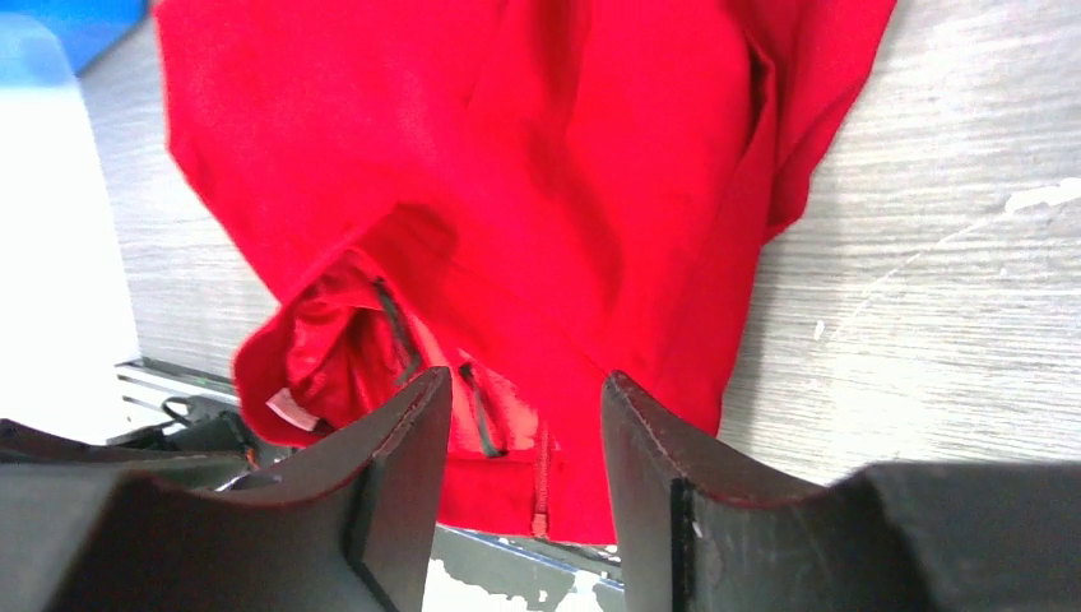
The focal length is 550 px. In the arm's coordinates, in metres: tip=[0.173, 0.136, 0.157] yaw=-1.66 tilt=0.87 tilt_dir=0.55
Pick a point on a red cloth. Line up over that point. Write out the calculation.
Red cloth: at (538, 158)
Going straight down, the gripper lands at: (658, 318)
Gap right in the image: about -0.060 m
Gap up in the image: about 0.064 m
Image right, in the arm's axes = (cos(yaw), sin(yaw)) = (cos(-1.66), sin(-1.66)) = (-0.089, -0.996)
Image up, in the arm's axes = (-sin(yaw), cos(yaw)) = (0.996, -0.089)
Move = gap right * image right + gap up * image up = -0.060 * (-0.089, -0.996) + 0.064 * (0.996, -0.089) = (0.069, 0.054) m
Target = tip + move = (0.173, 0.136) + (0.069, 0.054) = (0.242, 0.190) m
Distance to move = sqrt(0.069^2 + 0.054^2) = 0.088 m
Already lined up (within 0.02 m)? 0.088 >= 0.02, so no
